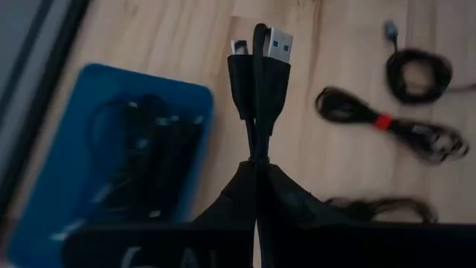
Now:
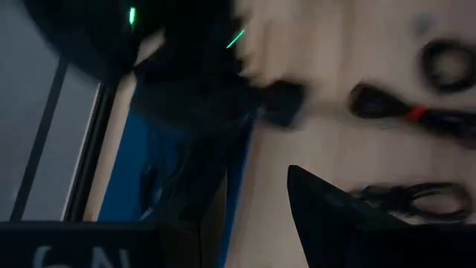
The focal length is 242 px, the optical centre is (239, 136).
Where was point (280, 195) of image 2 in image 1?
hidden
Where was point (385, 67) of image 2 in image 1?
[354, 73]
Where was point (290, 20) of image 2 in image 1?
[259, 17]
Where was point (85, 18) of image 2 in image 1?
moved
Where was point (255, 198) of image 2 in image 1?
hidden
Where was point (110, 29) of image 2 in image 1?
moved
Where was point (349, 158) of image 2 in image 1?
[313, 167]
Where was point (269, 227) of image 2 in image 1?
hidden
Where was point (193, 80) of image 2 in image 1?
moved
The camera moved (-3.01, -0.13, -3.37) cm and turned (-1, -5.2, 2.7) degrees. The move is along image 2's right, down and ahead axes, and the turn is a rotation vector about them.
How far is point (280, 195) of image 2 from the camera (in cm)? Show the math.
In image 1: hidden, so can't triangulate
Estimated depth ≈ 36.7 cm
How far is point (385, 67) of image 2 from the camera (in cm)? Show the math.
In image 1: (354, 73)
Lens distortion: small
With the camera's turn undone = (354, 73) rotated by (1, 5.2, -2.7) degrees = (379, 59)
Shift in y = 59 − 67 = -8 px, too small to triangulate
Estimated depth ≈ 38.5 cm
